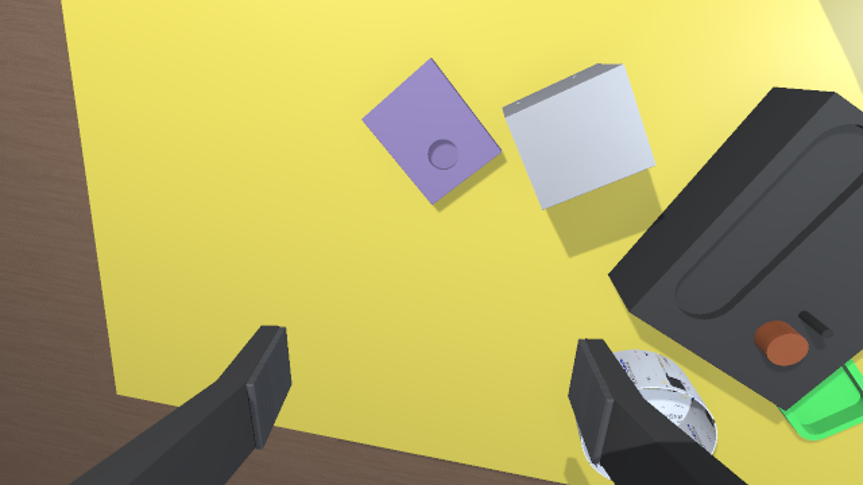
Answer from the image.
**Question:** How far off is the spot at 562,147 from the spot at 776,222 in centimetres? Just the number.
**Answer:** 18.4

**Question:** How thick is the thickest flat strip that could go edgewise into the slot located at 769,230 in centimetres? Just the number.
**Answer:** 5.2

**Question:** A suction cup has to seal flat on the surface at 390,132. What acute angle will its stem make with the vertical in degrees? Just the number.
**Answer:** 0

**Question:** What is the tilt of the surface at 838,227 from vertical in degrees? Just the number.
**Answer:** 90

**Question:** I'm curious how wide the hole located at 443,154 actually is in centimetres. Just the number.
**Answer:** 2.9

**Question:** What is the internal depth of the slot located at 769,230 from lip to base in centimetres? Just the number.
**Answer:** 0.9

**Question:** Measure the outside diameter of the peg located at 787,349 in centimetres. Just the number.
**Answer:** 3.0

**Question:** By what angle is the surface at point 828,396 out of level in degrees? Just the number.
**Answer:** 0

